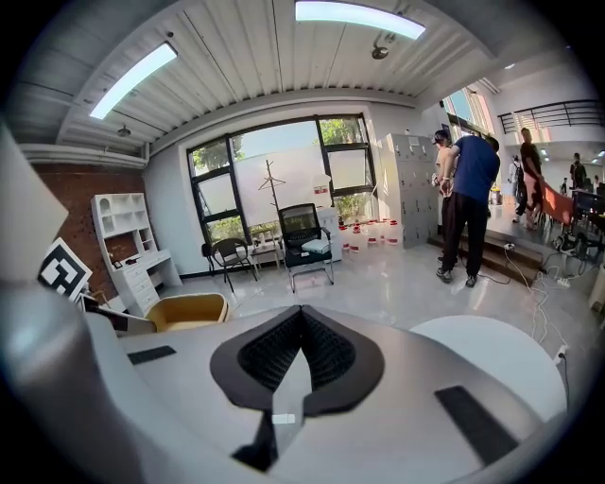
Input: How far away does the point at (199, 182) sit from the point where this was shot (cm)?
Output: 229.1 cm.
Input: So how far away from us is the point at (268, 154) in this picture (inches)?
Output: 89.8 in.
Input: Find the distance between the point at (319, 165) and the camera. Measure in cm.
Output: 235.9 cm.
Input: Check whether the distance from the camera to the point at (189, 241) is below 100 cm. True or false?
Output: False.
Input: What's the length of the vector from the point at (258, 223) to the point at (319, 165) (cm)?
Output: 151.1 cm.
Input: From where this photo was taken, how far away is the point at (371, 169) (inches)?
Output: 95.0 in.
